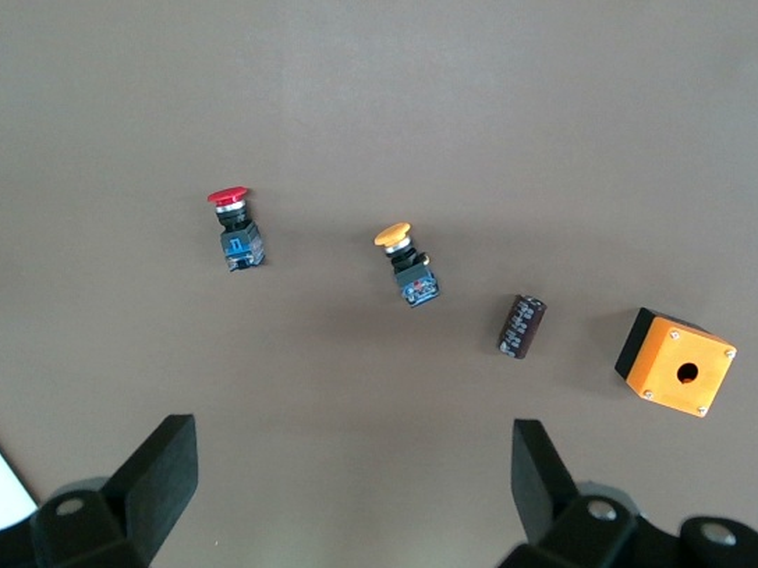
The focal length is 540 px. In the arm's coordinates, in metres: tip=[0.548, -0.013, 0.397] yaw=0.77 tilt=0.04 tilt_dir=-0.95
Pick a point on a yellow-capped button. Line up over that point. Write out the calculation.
Yellow-capped button: pixel (389, 237)
Where the gripper would land: (382, 238)
Offset right in the picture: about 0.006 m
Offset up in the picture: about 0.002 m
Picture right, in the arm's axes = (cos(yaw), sin(yaw)) = (cos(0.77), sin(0.77)) = (0.718, 0.696)
Picture up, in the arm's axes = (-sin(yaw), cos(yaw)) = (-0.696, 0.718)
Move = offset right * picture right + offset up * picture up = 0.006 * (0.718, 0.696) + 0.002 * (-0.696, 0.718) = (0.003, 0.006) m
New position = tip + move = (0.548, -0.013) + (0.003, 0.006) = (0.551, -0.007) m
Length of the move = sqrt(0.003^2 + 0.006^2) = 0.007 m
Already lined up (within 0.02 m)? 0.007 < 0.02, so yes
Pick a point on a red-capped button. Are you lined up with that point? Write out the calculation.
Red-capped button: pixel (231, 195)
Where the gripper would land: (382, 238)
Offset right in the picture: about -0.145 m
Offset up in the picture: about 0.044 m
Picture right, in the arm's axes = (cos(yaw), sin(yaw)) = (cos(0.77), sin(0.77)) = (0.718, 0.696)
Picture up, in the arm's axes = (-sin(yaw), cos(yaw)) = (-0.696, 0.718)
Move = offset right * picture right + offset up * picture up = -0.145 * (0.718, 0.696) + 0.044 * (-0.696, 0.718) = (-0.135, -0.069) m
New position = tip + move = (0.548, -0.013) + (-0.135, -0.069) = (0.413, -0.082) m
Length of the move = sqrt((-0.135)^2 + (-0.069)^2) = 0.152 m
Lined up (within 0.02 m)? 0.152 >= 0.02, so no
